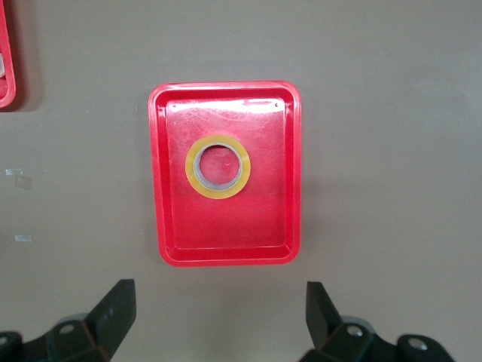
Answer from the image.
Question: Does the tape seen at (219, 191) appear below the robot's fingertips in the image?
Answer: no

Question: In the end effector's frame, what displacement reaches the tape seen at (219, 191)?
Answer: 3 centimeters to the left, 0 centimeters up and 34 centimeters forward

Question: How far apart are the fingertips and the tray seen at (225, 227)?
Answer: 40 centimeters

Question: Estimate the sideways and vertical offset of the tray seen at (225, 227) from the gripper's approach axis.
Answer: 2 centimeters to the left and 7 centimeters down

